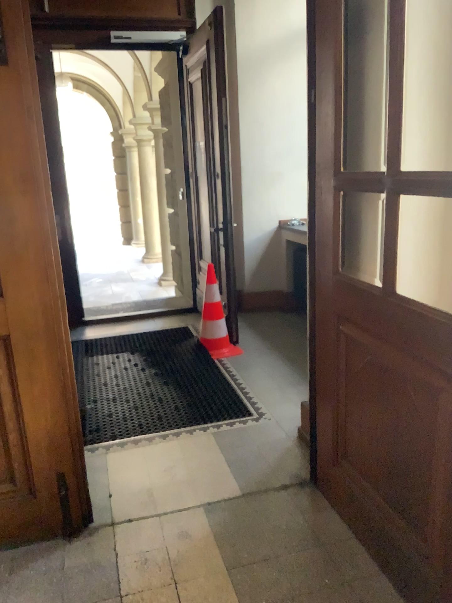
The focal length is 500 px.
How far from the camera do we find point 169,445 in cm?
281

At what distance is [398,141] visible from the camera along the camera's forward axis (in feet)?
5.12

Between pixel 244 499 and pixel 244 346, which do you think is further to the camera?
pixel 244 346

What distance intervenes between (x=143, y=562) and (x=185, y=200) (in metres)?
3.43

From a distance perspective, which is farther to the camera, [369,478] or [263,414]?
[263,414]

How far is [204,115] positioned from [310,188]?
251 cm

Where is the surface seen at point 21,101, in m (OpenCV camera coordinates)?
(-0.71, -0.67, 1.75)

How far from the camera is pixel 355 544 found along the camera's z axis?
2000mm

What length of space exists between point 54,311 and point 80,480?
0.77m

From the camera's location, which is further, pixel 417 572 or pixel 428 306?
pixel 417 572

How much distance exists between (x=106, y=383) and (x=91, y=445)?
925 mm

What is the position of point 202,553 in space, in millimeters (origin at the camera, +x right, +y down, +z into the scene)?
(-89, 1025, 2000)

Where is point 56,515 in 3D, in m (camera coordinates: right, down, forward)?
(-0.70, 0.92, 2.10)

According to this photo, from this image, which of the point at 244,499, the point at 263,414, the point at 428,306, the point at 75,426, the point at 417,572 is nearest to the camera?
the point at 428,306

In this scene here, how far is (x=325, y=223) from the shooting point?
2.12m

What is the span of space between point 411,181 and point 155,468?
74.6 inches

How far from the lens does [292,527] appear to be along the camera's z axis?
2119mm

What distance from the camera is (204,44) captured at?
4121 millimetres

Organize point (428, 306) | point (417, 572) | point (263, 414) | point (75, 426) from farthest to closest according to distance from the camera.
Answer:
point (263, 414) > point (75, 426) > point (417, 572) > point (428, 306)

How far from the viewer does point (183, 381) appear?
3654 mm

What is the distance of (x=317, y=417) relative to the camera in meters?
2.29

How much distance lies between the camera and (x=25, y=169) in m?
1.79

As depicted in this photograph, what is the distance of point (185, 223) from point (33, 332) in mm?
3076
